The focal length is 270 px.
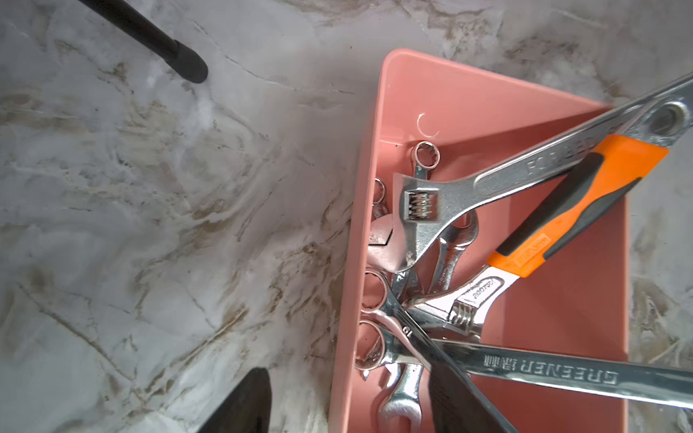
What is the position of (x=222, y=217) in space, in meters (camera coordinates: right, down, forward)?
(-0.087, 0.001, 0.194)

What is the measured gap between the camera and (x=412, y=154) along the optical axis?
21.5 centimetres

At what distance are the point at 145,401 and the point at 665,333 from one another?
443 mm

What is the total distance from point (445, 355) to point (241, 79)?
222 millimetres

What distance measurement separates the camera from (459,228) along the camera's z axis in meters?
0.18

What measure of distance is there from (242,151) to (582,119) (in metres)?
0.21

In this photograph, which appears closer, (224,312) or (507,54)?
(224,312)

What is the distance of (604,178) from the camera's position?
12.4cm

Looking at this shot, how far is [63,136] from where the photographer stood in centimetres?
18.1

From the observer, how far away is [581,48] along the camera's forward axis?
0.885 ft

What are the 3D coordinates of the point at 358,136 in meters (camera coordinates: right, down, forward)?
(0.010, -0.058, 0.217)

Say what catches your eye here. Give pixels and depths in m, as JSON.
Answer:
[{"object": "orange-handled adjustable wrench", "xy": [570, 208], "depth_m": 0.130}, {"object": "small open-end wrench", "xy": [400, 410], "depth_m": 0.194}, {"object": "salmon-pink storage box", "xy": [451, 93], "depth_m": 0.160}]

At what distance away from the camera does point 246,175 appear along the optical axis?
0.20 meters

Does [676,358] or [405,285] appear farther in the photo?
[676,358]

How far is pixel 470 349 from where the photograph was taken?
0.508 feet

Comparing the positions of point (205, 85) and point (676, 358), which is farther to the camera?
point (676, 358)

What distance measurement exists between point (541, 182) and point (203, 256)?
8.38 inches

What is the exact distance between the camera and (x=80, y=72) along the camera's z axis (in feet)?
0.61
